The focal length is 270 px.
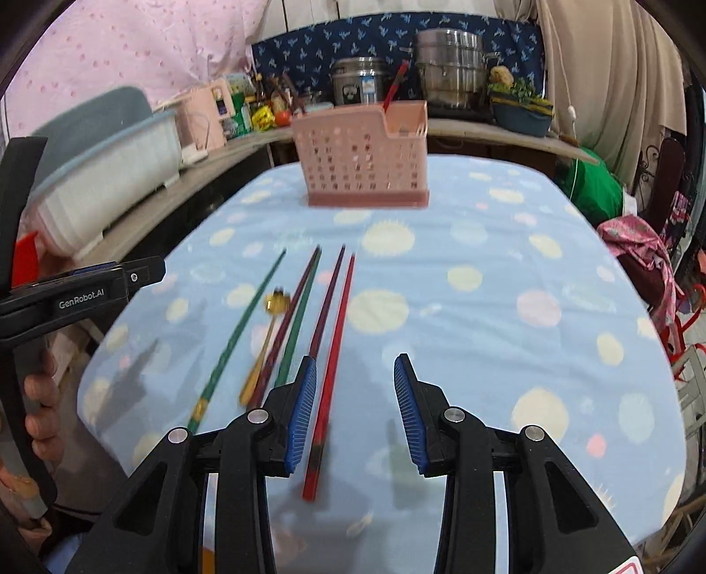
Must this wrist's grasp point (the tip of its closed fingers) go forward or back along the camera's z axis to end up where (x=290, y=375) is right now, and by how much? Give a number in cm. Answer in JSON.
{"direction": "forward", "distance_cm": 7.4}

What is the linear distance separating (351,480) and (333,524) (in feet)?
0.105

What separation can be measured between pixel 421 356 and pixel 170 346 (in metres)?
0.248

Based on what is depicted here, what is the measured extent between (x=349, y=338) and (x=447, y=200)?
270 mm

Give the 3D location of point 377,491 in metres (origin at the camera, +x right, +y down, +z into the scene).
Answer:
(0.014, 0.118, 0.135)

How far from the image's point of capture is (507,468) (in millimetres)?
62

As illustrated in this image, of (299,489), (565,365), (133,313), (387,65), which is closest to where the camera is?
(299,489)

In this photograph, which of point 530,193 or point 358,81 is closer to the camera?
point 530,193

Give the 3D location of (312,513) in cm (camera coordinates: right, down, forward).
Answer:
(-2.6, 13.2, 12.7)

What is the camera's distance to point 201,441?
6.8 cm

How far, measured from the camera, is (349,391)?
0.619 feet

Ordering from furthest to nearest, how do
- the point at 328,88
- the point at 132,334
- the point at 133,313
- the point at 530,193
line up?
the point at 328,88 > the point at 530,193 > the point at 133,313 > the point at 132,334

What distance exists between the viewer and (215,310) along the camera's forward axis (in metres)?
0.269

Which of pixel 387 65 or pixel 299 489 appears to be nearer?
pixel 299 489

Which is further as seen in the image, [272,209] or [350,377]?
[272,209]

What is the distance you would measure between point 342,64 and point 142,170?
0.856 m

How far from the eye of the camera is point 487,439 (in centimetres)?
6.4

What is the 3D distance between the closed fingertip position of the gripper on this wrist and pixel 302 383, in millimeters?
37

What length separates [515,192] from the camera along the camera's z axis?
38.7 centimetres

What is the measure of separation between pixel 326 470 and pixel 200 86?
39.42 inches

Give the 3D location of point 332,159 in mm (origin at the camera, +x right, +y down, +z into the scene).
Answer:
(-32, -193, 351)

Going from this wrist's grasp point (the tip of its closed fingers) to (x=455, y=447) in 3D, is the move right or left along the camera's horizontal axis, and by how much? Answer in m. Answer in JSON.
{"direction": "right", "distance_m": 0.028}

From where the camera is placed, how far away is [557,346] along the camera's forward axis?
0.182 metres

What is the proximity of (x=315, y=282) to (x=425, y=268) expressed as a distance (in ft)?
0.370

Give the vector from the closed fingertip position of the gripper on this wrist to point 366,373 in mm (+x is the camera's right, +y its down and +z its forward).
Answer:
(8, 20, 69)

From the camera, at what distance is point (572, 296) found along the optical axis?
0.214 metres

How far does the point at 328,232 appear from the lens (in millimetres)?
343
